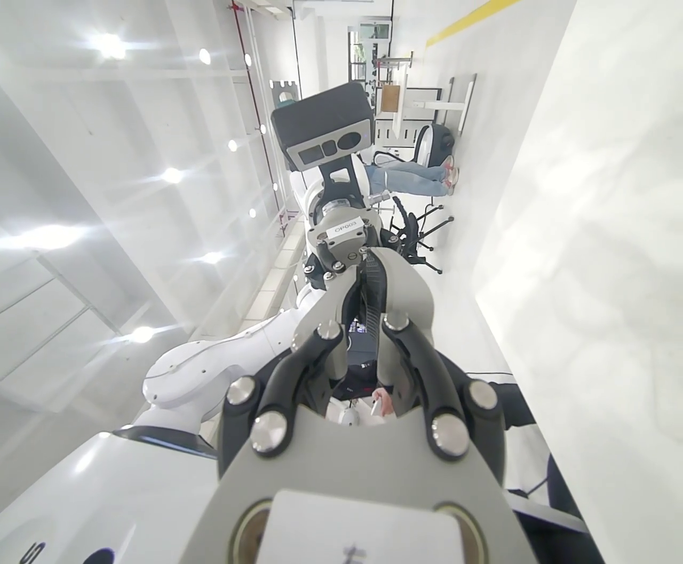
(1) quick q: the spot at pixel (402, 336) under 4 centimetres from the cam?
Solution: no
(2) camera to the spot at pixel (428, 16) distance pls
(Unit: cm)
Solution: About 360.1 centimetres from the camera.
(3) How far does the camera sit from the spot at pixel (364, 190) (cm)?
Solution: About 26.6 centimetres from the camera.
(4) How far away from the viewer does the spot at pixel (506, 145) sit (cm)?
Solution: The spot at pixel (506, 145) sits about 160.3 centimetres away.
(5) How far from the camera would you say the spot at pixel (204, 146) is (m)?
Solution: Around 4.235 metres.
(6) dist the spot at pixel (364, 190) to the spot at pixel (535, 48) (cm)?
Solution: Around 186.7 centimetres, point to point.
